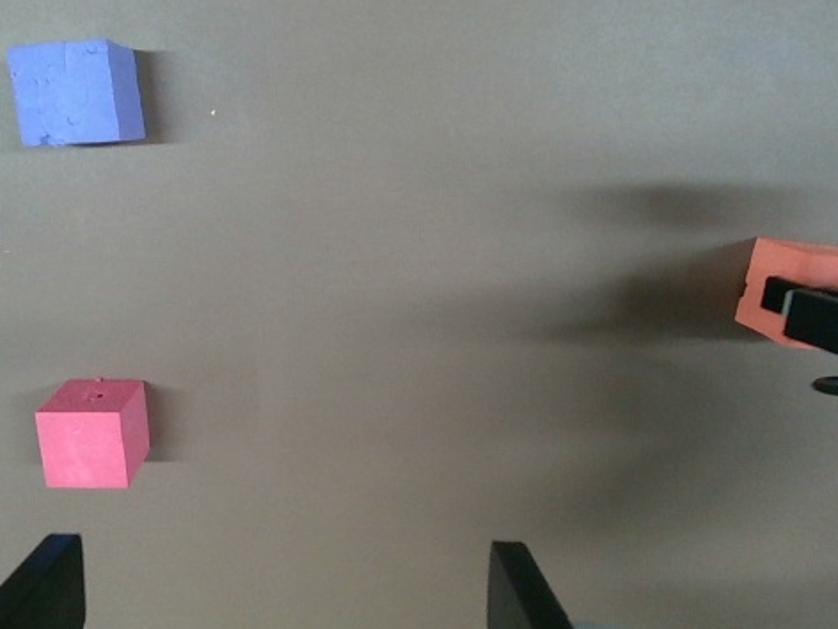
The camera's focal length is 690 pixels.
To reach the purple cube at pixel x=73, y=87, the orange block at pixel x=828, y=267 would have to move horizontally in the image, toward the left.
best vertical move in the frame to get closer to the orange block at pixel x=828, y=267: up
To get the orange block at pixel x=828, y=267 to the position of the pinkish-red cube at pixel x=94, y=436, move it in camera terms 48.2cm to the left, 11.5cm down and 4.4cm forward.
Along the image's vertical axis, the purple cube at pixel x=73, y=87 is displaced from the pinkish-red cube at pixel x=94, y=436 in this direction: up.
